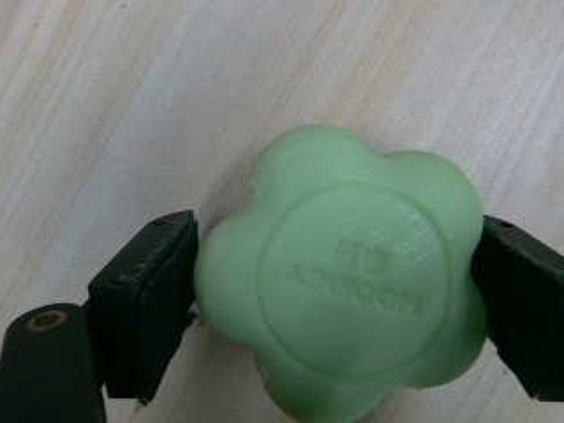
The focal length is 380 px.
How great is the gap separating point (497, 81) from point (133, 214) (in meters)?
0.114

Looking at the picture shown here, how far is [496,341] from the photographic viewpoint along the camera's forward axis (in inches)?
3.16

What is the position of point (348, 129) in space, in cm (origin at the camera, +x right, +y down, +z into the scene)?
(1.9, -2.4, 11.1)

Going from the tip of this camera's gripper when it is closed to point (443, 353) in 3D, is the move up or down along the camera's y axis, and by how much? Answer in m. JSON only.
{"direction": "down", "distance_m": 0.021}

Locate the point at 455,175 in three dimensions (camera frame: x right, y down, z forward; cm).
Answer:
(3.5, -0.7, 7.6)

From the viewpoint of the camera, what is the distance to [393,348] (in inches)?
2.91

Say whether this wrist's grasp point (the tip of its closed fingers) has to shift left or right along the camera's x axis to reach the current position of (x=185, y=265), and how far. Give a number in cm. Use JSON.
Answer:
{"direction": "left", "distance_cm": 3.4}

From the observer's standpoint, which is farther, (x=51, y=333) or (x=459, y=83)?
(x=459, y=83)

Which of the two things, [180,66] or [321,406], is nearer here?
[321,406]

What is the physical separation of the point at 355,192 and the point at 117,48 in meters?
0.085

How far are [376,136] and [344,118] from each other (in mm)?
11

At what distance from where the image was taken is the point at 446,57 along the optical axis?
110mm

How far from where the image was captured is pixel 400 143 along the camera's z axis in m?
0.111

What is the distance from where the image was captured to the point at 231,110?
11.1 centimetres

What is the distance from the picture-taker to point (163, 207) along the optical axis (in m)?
0.112

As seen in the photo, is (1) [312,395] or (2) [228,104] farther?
(2) [228,104]

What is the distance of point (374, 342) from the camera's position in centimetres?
7.4

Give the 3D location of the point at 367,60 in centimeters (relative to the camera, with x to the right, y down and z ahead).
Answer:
(2.5, -4.4, 11.0)

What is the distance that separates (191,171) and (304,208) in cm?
5.2

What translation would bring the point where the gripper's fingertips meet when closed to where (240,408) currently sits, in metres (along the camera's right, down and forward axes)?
(-0.025, 0.051, 0.000)

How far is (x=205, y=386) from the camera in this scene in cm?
11.3

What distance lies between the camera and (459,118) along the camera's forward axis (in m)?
0.110

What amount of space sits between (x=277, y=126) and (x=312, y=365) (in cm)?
6.6

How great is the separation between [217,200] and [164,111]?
30 mm

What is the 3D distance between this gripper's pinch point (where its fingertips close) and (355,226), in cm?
4.2
